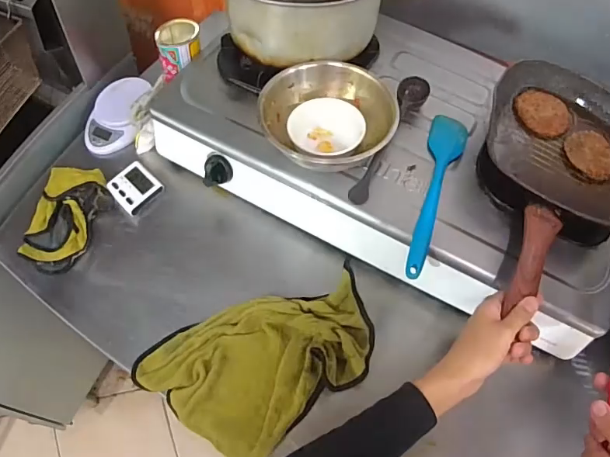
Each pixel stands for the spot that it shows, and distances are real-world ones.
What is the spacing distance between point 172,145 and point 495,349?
525 mm

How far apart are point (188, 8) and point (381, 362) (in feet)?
2.774

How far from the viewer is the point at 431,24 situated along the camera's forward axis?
0.798m

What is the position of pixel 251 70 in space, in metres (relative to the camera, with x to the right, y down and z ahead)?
(-0.084, -0.236, 0.692)

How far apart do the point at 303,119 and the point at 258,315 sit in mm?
261

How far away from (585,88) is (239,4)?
0.497 m

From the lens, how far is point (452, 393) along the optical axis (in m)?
0.378

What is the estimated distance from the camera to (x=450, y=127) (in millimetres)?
626

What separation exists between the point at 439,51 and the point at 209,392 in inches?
23.95

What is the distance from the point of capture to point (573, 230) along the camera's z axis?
1.877 feet

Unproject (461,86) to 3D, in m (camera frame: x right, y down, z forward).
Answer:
(0.228, -0.213, 0.660)

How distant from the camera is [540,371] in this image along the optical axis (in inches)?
23.02

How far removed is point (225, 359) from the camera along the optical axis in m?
0.581

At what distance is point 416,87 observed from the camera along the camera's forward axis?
629mm

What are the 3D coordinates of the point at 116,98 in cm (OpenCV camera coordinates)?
(-32.4, -21.8, 74.9)

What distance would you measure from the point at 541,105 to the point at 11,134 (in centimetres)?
94.2

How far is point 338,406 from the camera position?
56.7cm

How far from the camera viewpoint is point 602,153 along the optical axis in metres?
0.544
